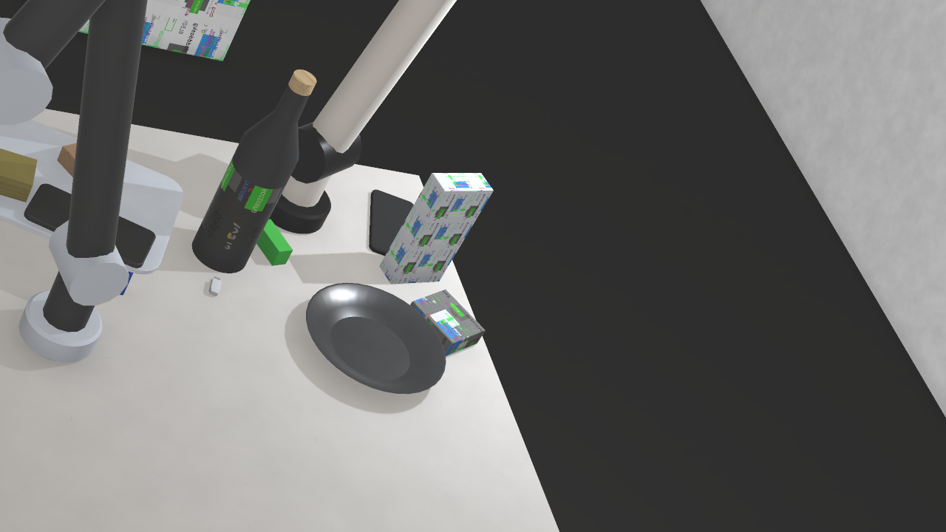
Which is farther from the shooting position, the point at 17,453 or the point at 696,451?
the point at 696,451

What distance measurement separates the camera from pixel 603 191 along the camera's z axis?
4.589m

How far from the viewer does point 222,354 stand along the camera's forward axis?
2115 mm

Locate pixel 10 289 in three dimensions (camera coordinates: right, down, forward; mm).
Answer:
(-550, 28, 2033)

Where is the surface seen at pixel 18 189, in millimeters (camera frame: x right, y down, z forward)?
(-545, -92, 2049)

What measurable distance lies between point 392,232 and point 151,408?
56.8 cm

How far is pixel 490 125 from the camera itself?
15.027 feet

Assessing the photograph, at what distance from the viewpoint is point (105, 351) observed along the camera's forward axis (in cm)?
202.7

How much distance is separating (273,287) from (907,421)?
2.600 metres

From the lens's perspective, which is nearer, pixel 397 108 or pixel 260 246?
pixel 260 246

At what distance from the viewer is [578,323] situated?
13.405ft

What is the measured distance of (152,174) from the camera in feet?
7.265

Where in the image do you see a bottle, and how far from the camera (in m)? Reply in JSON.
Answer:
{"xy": [253, 182], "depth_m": 2.140}

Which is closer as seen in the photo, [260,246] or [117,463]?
[117,463]

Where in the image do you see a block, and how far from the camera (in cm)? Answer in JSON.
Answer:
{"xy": [274, 244], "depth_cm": 227.7}

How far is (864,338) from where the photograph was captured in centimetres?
463.5

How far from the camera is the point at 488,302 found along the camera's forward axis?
3.984m

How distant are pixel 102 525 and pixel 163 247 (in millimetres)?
416

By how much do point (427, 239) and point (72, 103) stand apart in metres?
1.746
